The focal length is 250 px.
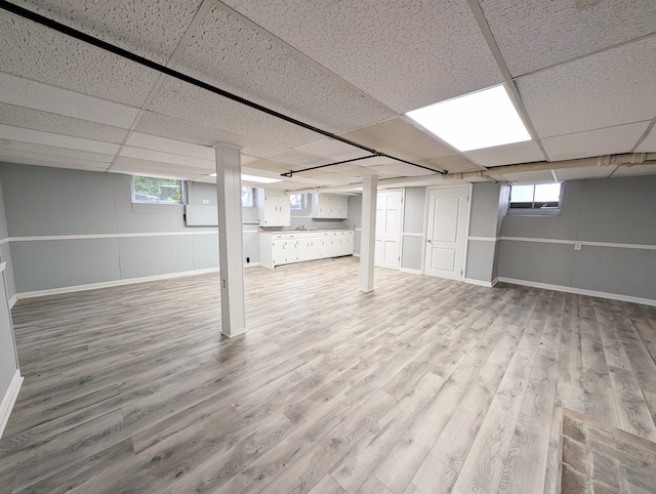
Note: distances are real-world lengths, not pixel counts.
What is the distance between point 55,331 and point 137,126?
278 centimetres

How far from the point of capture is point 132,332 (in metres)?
3.11

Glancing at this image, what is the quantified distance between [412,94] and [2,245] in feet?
19.3

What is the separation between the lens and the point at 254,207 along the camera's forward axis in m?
7.16

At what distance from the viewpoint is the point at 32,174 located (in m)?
4.15

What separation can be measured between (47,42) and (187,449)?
7.51ft

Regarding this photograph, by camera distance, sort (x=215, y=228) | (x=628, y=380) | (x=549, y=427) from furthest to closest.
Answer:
1. (x=215, y=228)
2. (x=628, y=380)
3. (x=549, y=427)

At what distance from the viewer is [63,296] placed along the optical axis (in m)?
4.34

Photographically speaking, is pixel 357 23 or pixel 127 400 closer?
pixel 357 23

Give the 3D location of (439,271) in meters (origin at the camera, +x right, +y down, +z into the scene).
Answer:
(2.73, 0.59, 6.20)

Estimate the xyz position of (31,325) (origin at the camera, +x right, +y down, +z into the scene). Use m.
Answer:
(-3.79, 1.00, 3.23)

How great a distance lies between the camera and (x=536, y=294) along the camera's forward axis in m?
4.89

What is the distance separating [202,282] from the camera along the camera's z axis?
5469 mm

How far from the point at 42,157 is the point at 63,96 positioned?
286 cm

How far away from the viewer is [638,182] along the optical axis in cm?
438

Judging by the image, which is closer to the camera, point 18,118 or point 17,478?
point 17,478

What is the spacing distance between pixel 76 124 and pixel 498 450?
4102 millimetres

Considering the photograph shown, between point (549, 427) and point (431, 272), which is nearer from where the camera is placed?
point (549, 427)

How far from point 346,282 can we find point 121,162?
4.46m

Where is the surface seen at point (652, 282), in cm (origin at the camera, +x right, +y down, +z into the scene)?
(556, 61, 433)

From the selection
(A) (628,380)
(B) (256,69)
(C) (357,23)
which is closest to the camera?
(C) (357,23)

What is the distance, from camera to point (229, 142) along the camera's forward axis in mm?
2756

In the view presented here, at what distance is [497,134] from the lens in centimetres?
240
